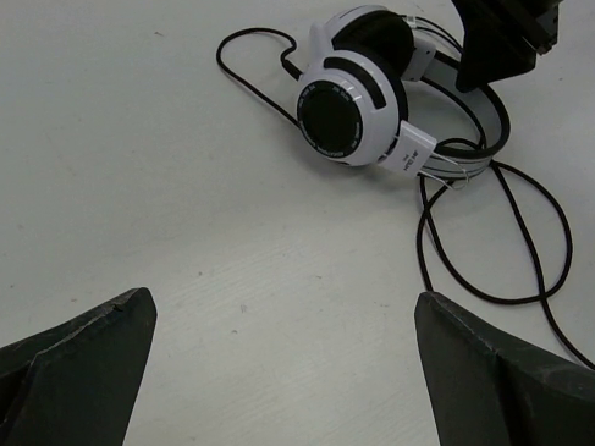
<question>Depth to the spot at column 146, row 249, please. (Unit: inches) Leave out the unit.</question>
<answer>15.1</answer>
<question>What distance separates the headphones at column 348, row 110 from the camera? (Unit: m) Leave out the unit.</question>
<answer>0.380</answer>
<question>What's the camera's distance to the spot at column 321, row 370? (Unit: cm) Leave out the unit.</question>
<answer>34.6</answer>
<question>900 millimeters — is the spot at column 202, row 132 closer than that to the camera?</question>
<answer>yes</answer>
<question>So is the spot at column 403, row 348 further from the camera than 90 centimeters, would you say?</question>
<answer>no</answer>
